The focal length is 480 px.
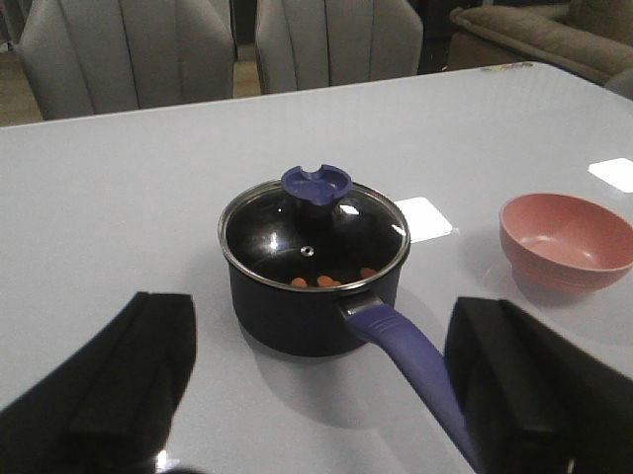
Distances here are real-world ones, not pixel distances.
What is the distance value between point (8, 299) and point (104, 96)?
87.3 centimetres

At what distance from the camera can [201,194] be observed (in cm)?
63.2

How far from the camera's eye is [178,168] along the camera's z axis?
686mm

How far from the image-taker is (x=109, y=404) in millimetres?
72

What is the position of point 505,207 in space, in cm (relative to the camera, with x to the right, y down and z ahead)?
(20.0, -0.8, 51.8)

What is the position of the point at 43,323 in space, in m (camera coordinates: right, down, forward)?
(-0.251, 0.099, 0.449)

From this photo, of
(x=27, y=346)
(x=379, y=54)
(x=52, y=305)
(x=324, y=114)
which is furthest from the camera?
(x=379, y=54)

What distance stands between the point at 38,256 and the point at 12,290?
0.052 m

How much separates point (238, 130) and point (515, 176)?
42.9cm

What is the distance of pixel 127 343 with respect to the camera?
0.282ft

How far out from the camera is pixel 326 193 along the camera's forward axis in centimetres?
39.8

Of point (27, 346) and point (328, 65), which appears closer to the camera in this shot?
point (27, 346)

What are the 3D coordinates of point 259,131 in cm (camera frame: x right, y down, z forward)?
(-9.4, -13.6, 78.9)

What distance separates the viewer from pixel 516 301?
1.575 feet

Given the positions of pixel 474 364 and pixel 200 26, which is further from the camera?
pixel 200 26

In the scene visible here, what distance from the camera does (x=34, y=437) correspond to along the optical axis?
65mm

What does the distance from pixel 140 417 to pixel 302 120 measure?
0.779m

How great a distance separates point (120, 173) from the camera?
2.206 feet

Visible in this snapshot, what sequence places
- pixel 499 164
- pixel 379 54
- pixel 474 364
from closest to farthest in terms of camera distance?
pixel 474 364, pixel 499 164, pixel 379 54

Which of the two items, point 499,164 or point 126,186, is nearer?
point 126,186

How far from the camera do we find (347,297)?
37.2cm

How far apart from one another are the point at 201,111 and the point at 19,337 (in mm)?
511

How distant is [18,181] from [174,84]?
0.681 metres
